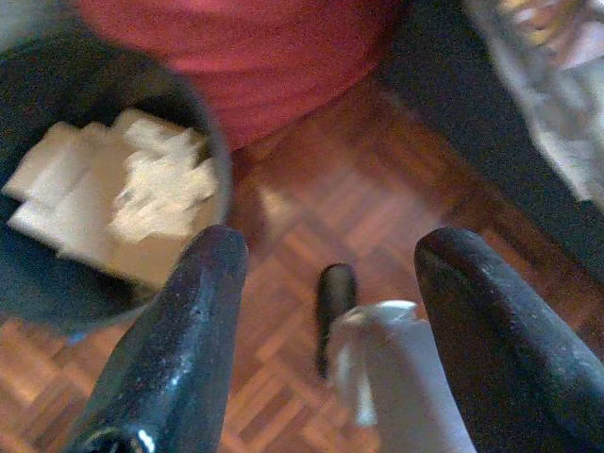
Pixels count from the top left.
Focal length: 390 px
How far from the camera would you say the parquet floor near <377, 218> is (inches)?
~26.1 in

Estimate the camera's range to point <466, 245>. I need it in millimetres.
~85 mm

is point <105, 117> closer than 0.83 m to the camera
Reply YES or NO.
YES

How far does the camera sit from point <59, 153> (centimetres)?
~48.2 cm

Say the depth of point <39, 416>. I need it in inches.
~25.2 in

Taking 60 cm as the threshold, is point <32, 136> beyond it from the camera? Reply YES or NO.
NO

